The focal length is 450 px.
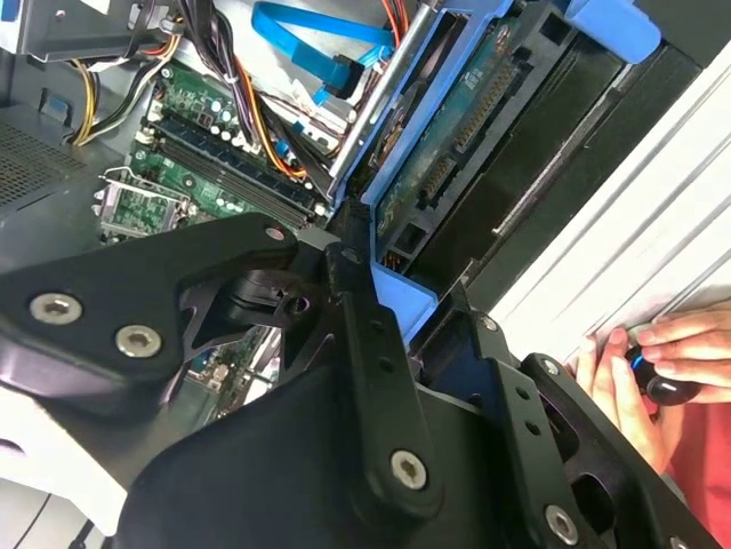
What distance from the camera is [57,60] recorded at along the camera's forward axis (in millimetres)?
220

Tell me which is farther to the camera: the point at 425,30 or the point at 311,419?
the point at 425,30

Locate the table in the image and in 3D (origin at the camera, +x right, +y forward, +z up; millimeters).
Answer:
(664, 229), at (258, 385, 36)

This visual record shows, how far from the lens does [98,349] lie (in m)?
0.064

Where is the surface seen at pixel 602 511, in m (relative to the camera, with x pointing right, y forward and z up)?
(0.050, 0.094, -0.051)

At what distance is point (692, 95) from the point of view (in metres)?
0.334

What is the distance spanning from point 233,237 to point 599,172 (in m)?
0.162

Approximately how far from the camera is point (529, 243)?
21.1 centimetres

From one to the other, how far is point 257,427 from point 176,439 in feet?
0.043

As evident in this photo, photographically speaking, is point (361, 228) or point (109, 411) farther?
point (361, 228)

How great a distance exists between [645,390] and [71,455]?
47.2 centimetres

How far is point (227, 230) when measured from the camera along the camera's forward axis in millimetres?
104

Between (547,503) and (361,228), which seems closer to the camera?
(547,503)

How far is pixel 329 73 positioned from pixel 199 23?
13.3cm

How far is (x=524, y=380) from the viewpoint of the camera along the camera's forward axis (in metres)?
0.101

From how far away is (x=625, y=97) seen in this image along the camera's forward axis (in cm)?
17.9

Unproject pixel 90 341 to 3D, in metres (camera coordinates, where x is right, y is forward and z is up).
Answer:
(-0.039, 0.064, -0.010)

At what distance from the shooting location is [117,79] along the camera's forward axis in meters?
0.351
